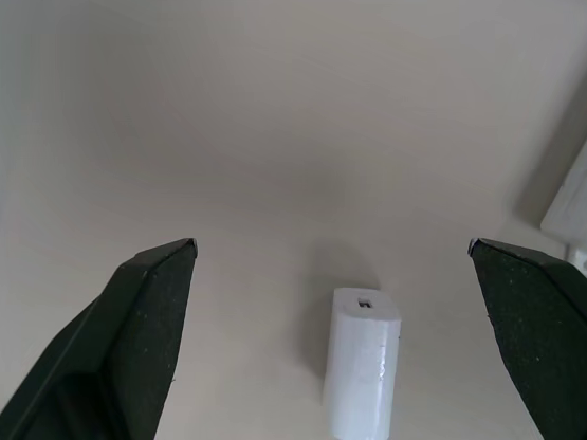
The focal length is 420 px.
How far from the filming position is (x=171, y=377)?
0.084 m

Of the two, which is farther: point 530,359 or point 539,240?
point 539,240

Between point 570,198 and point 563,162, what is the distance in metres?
0.015

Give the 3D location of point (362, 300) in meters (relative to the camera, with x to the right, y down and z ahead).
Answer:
(0.025, 0.030, 0.153)

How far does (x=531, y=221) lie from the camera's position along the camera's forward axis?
6.54 inches

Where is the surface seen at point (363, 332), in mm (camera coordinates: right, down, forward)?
(24, 39, 144)

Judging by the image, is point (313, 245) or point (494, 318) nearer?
point (494, 318)

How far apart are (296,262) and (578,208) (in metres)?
0.109

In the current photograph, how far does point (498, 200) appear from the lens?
168 millimetres

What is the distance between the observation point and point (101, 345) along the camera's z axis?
2.37 inches

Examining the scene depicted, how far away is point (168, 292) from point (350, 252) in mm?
98

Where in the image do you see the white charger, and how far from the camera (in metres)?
[362, 376], 0.145 metres

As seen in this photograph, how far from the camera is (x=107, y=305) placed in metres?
0.065

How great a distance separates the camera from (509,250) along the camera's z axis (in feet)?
0.297

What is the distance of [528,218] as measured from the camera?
16.6 centimetres

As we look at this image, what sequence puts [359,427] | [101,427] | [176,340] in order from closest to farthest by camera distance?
[101,427], [176,340], [359,427]

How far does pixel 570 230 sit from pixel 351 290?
8.7cm

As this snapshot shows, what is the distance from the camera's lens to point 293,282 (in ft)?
0.553
